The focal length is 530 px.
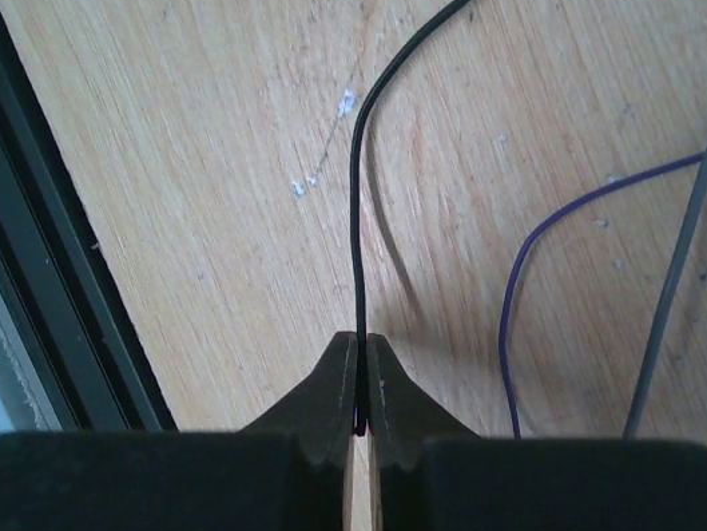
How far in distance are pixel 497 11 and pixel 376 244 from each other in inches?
2.67

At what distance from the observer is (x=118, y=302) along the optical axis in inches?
8.04

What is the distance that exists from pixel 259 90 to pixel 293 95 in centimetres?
1.1

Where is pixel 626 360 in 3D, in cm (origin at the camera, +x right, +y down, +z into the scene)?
(7.1, 2.5, 13.1)

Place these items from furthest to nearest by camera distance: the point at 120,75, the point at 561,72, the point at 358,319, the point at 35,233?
the point at 35,233 > the point at 120,75 > the point at 358,319 > the point at 561,72

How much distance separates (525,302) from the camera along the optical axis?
0.139m

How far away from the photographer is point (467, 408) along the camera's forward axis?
6.01 inches

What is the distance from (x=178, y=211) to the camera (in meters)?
0.182

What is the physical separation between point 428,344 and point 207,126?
0.097m

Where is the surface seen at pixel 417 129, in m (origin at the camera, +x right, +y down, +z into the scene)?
(0.017, -0.037, 0.142)

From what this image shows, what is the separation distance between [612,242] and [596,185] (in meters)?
0.015

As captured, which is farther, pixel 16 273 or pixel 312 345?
pixel 16 273

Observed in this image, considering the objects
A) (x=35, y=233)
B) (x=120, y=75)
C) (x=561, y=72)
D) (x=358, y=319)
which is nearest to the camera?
(x=561, y=72)

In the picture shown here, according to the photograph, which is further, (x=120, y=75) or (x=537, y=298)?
(x=120, y=75)

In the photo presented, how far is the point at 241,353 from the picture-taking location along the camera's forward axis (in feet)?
0.603

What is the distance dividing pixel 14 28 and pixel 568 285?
20.8 cm

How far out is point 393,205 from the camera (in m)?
0.149

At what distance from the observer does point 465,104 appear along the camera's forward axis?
13.5 centimetres

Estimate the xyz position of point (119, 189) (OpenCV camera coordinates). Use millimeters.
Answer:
(-83, -27, 191)

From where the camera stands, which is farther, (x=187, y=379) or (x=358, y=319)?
(x=187, y=379)

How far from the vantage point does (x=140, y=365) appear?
20.6 cm

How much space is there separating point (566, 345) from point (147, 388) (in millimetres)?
156

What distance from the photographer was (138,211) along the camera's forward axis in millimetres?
189
